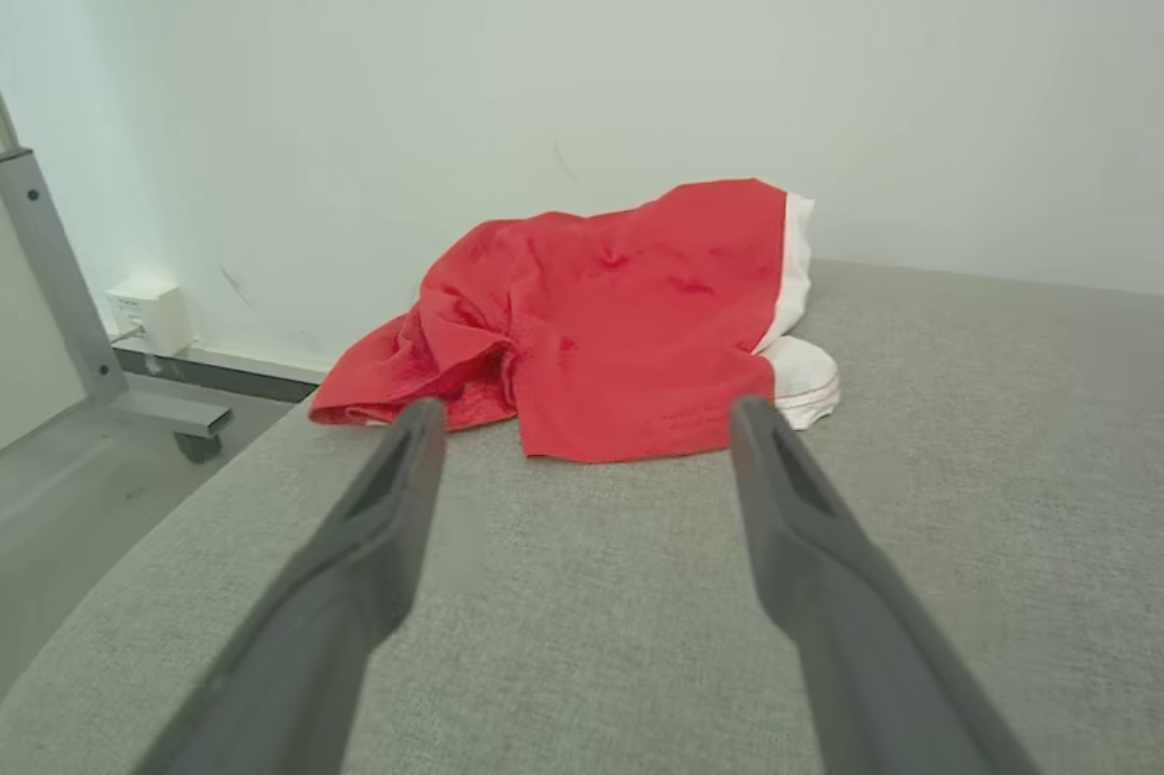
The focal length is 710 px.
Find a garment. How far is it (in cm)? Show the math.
Position in the image: (601, 320)
Edges: (326, 378), (807, 301)
Size in pixels = √((807 - 326)² + (378 - 301)²) = 487 px
True size ≈ 26.2 cm
Distance = focal length × true size / size in pixels = 710 × 26.2 / 487 = 38.2 cm
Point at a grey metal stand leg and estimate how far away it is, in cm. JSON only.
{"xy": [82, 315], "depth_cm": 82.4}
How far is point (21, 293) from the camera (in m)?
0.78
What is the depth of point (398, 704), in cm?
22.7
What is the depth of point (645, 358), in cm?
35.6
